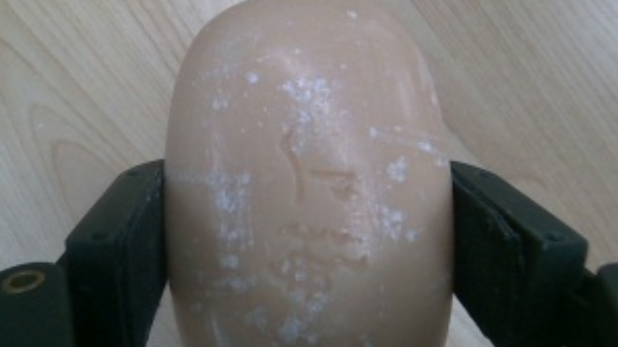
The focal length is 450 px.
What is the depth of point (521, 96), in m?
0.159
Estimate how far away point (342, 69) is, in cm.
7.2
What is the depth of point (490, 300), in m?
0.074
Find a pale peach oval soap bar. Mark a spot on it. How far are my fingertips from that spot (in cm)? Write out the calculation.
Where the fingertips would meet: at (303, 195), depth ≈ 11.2 cm
Pale peach oval soap bar: at (309, 176), depth ≈ 6.9 cm
Forward = object depth - fingertip depth = 6.9 - 11.2 = -4.3 cm
Right of the fingertips ≈ -0.3 cm
Down from the fingertips ≈ -0.5 cm
Total distance = sqrt(forward^2 + right^2 + down^2) = sqrt((-4.3)^2 + (-0.3)^2 + (-0.5)^2) = 4.3 cm
